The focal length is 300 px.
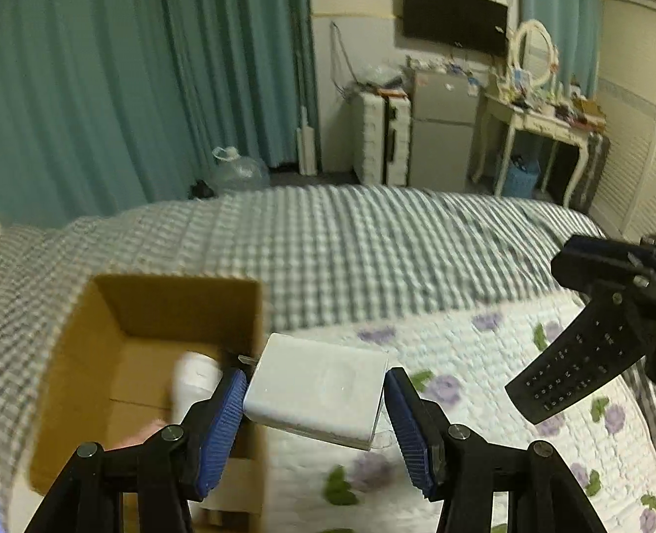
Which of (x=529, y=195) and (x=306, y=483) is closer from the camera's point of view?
(x=306, y=483)

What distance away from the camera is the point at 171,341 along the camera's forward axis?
1.016ft

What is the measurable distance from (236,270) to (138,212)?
29.2 centimetres

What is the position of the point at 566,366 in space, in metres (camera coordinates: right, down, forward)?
(0.142, 0.054, 0.131)

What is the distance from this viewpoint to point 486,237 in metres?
0.432

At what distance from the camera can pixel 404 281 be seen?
0.368 meters

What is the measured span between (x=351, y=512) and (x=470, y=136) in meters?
1.931

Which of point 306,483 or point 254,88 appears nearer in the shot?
point 306,483

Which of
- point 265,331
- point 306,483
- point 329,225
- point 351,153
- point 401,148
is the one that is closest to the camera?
point 306,483

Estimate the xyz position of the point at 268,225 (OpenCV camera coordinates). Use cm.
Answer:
(-8.4, -6.0, 42.7)

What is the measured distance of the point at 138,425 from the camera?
9.26 inches

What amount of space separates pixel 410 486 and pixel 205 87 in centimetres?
225.6

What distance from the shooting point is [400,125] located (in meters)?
1.534

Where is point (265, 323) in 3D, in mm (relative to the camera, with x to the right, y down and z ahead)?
(-73, 65, 342)

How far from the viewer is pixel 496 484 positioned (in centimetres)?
5.7

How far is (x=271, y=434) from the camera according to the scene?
26.0 centimetres

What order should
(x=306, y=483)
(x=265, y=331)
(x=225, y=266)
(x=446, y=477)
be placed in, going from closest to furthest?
(x=446, y=477), (x=306, y=483), (x=265, y=331), (x=225, y=266)

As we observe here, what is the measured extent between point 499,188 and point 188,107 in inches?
84.70

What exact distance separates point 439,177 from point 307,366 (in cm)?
190.9

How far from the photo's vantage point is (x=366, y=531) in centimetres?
18.2

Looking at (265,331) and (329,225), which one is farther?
(329,225)

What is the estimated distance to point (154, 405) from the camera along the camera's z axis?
0.831 ft

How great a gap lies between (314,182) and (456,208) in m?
1.679
